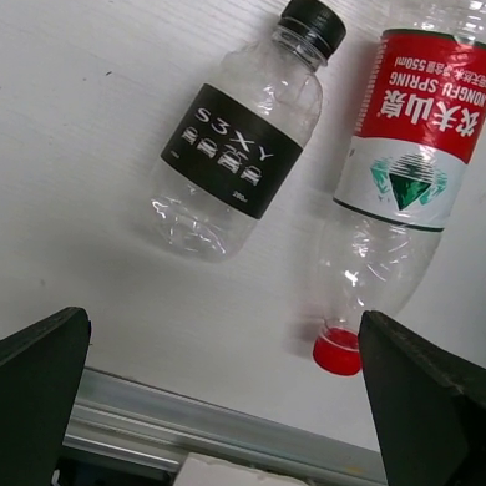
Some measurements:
Question: If columns are counted from the image's left edge, is the black-labelled bottle seen at column 242, row 148's column number minus the red-labelled bottle seen at column 416, row 136's positive or negative?
Answer: negative

Question: If the red-labelled bottle seen at column 416, row 136 were slid right in the camera's view with the gripper held still, would the two get closer?
Answer: no

